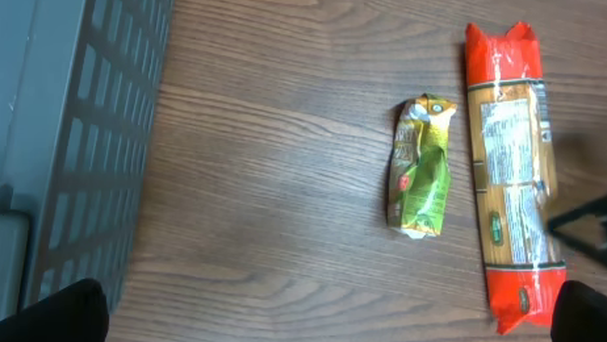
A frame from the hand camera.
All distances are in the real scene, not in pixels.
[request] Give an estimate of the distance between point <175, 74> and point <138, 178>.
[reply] 110 millimeters
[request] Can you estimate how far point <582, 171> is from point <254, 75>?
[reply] 365 millimeters
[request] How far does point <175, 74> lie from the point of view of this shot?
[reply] 426 millimeters
